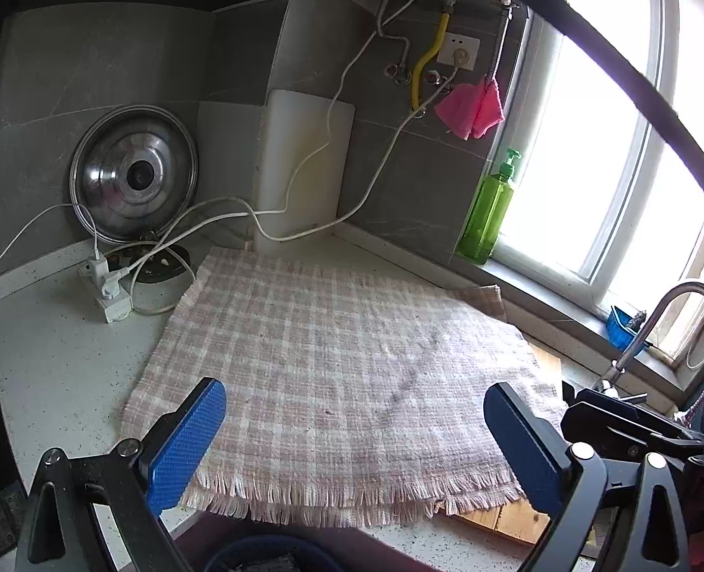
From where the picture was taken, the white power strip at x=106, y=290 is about 397 millimetres away.
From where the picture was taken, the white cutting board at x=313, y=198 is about 721 millimetres away.
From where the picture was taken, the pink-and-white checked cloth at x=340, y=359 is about 457 millimetres away.
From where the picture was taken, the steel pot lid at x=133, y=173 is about 499 millimetres away.
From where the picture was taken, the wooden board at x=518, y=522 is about 255 millimetres away.
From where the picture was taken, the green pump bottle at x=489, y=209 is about 644 millimetres away.
